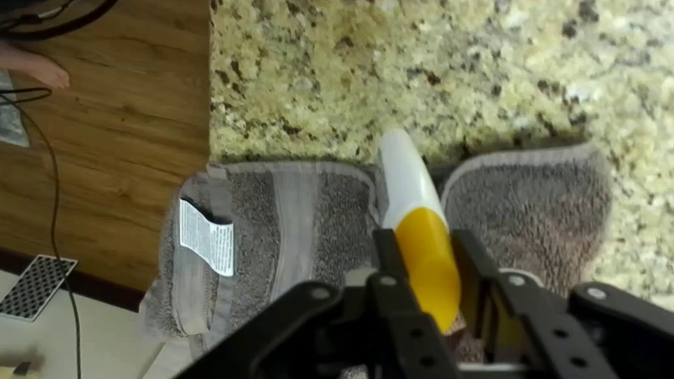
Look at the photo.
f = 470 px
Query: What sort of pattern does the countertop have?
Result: It has a mottled, granite-like pattern of cream and tan with dark specks.
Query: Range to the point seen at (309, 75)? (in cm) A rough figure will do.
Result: about 30 cm
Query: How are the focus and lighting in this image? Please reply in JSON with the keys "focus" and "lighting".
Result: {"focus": "somewhat soft", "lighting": "bright on the countertop, dimmer over the floor"}
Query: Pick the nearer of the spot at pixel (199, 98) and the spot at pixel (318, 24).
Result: the spot at pixel (318, 24)
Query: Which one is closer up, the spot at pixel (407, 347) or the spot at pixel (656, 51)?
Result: the spot at pixel (407, 347)
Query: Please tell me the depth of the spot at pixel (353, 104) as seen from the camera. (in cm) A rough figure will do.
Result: about 31 cm
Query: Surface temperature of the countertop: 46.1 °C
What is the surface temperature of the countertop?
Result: 46.1 °C
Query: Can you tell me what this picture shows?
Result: A black gripper holds a yellow and white cylindrical object over a gray towel on a speckled stone countertop, with a wooden floor visible to the left.
